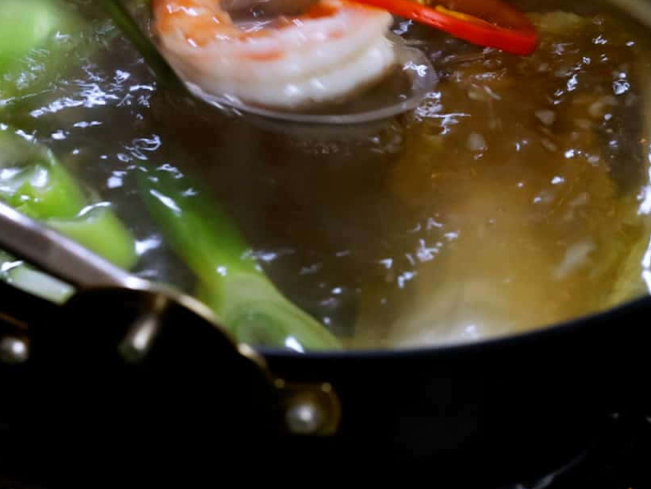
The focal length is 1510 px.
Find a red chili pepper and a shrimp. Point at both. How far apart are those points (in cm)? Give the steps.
Red chili pepper: pixel (424, 4), depth ≈ 41.2 cm
Shrimp: pixel (273, 46), depth ≈ 38.0 cm
Gap in the image plane ≈ 4.6 cm
Depth gap = 41.2 - 38.0 = 3.2 cm
Total distance = √(gap in the image plane² + depth gap²) = √(4.6² + 3.2²) = 5.6 cm
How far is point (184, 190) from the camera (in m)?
0.362
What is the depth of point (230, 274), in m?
0.337
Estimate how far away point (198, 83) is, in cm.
38.5
